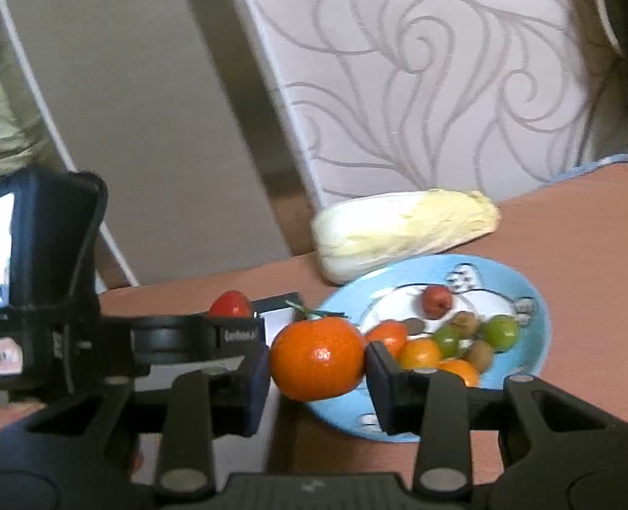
I want to know how far the tangerine at 319,361 is from the camera. Tell me briefly.
=> 134 mm from the camera.
What's the depth of the point at 252,138 in this frame? Tell me briefly.
=> It's about 528 mm away.
Which one is closer to the lens, the point at 405,130 or the point at 618,373, in this image? Tell me briefly.
=> The point at 618,373 is closer.
What is the distance between the point at 327,248 and the tangerine at 319,361, measured point to point? Tell me briefly.
=> Somewhere around 297 mm.
If I drew a straight line from the point at 252,138 to the point at 405,130, how long would it be? Tell me briefly.
=> Roughly 200 mm in a straight line.
Work out how far the point at 466,31 is from the camera's viewpoint. Tell me briefly.
=> Its depth is about 485 mm.
camera to the point at 73,208 distance pls
Tell me briefly.
=> Maybe 138 mm.
